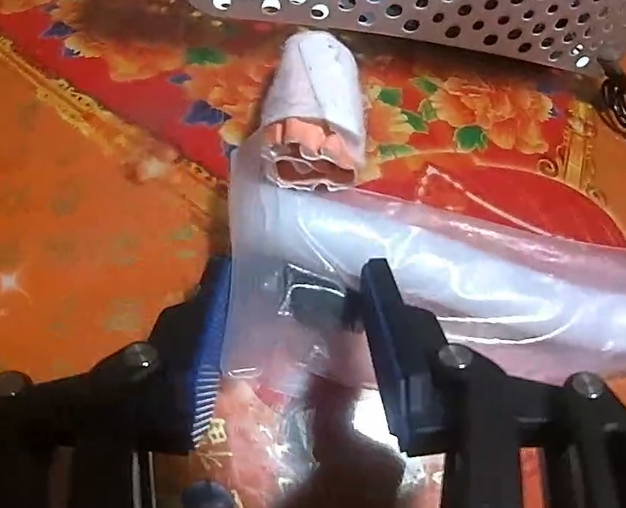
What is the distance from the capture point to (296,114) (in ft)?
0.442

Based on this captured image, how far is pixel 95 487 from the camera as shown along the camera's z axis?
0.054 m

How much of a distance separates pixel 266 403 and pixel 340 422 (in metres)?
0.022

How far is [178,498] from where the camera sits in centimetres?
10.6

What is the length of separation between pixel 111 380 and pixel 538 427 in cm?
7.7

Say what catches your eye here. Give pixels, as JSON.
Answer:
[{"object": "clear plastic bag", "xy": [491, 278]}]

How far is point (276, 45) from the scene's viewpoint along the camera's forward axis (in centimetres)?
19.6

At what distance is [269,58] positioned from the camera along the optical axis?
19.1cm

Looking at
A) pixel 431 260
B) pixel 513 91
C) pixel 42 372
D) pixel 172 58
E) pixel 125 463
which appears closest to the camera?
pixel 125 463

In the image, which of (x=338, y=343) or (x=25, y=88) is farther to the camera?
(x=25, y=88)

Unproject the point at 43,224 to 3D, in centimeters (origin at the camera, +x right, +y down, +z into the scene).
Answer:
(-9.1, -0.6, 13.4)

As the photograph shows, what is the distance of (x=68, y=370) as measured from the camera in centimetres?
11.6

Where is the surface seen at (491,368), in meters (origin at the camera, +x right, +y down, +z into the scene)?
(0.034, 0.023, 0.079)

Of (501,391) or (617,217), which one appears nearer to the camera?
(501,391)

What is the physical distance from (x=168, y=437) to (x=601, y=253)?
18.1cm

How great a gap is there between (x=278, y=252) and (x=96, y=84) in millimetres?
112

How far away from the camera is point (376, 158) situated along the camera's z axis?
0.173m

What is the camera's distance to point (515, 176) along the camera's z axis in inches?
7.20
